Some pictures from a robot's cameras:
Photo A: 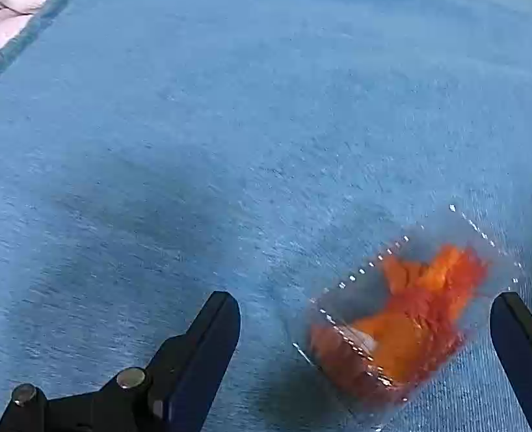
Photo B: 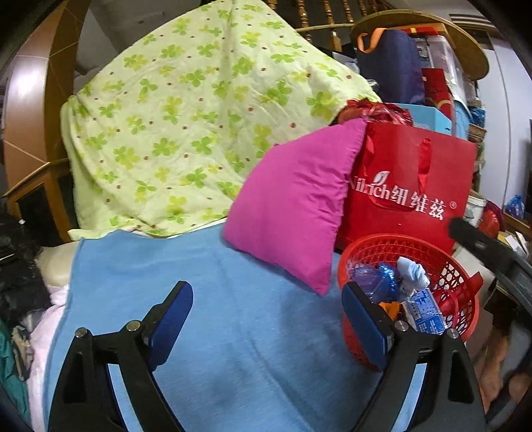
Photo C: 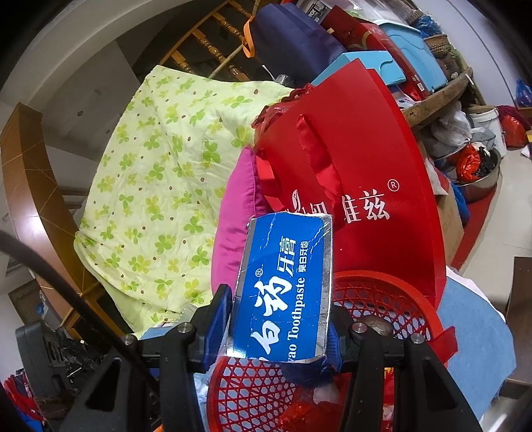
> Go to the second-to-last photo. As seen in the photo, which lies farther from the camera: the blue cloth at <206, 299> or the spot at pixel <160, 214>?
Looking at the blue cloth at <206, 299> and the spot at pixel <160, 214>, the one further back is the spot at pixel <160, 214>.
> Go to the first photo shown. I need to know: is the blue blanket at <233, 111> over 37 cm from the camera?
no
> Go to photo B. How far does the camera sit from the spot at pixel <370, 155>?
The camera sees the spot at pixel <370, 155> at a depth of 38.2 cm.
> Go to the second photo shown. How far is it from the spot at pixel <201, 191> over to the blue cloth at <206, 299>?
Going straight from the spot at pixel <201, 191> to the blue cloth at <206, 299> covers 58.0 cm.
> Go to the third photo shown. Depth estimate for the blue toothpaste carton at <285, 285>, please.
From the lens, the blue toothpaste carton at <285, 285> is about 10.6 cm away.
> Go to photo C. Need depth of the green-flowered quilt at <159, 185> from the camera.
Looking through the camera, the green-flowered quilt at <159, 185> is about 96.7 cm away.
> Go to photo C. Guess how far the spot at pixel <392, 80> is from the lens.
The camera is separated from the spot at pixel <392, 80> by 35.0 cm.
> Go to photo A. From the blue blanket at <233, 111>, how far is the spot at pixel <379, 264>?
The distance from the blue blanket at <233, 111> to the spot at pixel <379, 264> is 11.5 cm.
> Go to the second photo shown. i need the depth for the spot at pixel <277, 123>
The spot at pixel <277, 123> sits 68.0 cm from the camera.
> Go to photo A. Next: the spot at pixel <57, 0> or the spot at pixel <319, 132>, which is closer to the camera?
In the comparison between the spot at pixel <57, 0> and the spot at pixel <319, 132>, the closer to the camera is the spot at pixel <319, 132>.
